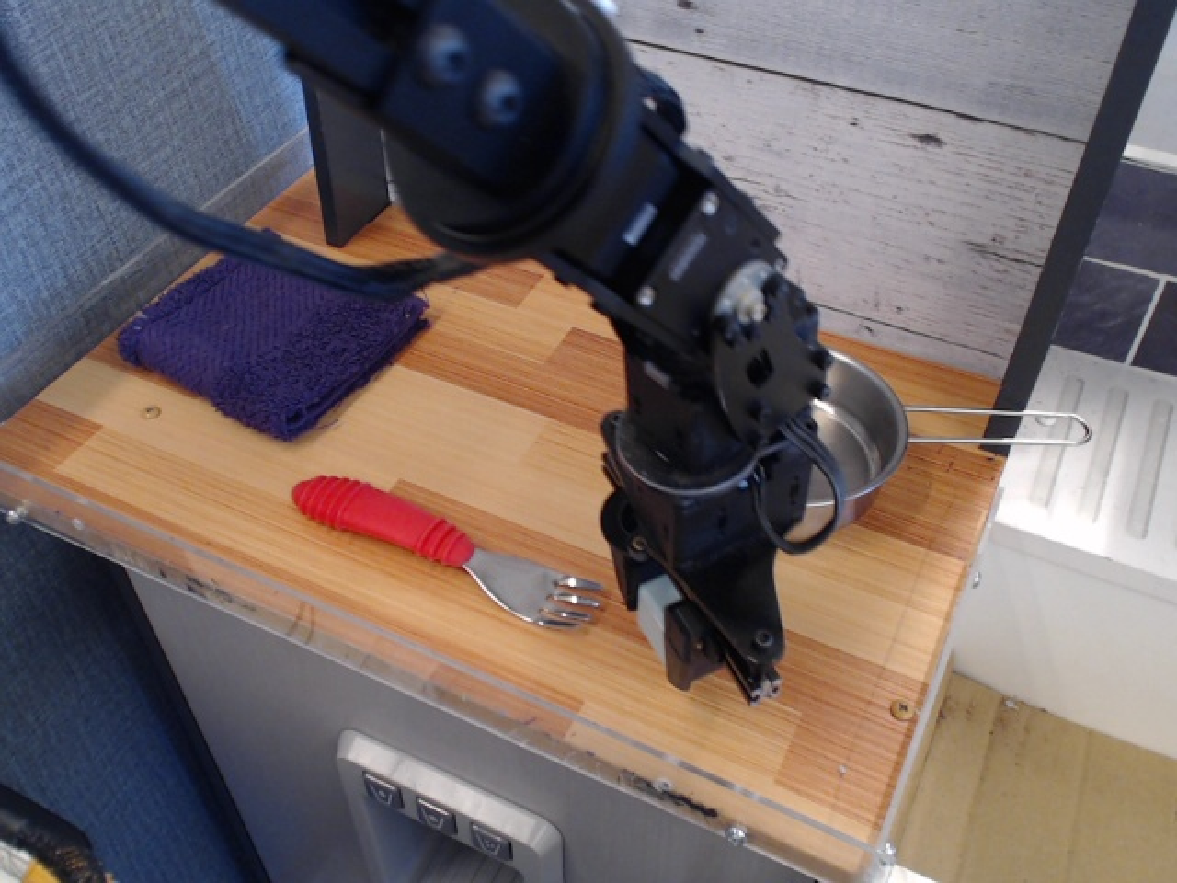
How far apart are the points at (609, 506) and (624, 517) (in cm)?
0.7
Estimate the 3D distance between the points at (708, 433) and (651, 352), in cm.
2.5
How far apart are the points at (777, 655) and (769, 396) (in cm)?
8.0
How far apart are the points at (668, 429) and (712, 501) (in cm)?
3.3
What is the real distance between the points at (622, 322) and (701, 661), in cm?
11.8
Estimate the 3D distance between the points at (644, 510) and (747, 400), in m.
0.075
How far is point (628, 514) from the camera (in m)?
0.364
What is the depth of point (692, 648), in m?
0.338
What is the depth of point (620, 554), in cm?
37.3
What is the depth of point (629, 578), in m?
0.385
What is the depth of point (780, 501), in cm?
32.9
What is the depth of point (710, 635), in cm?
33.7
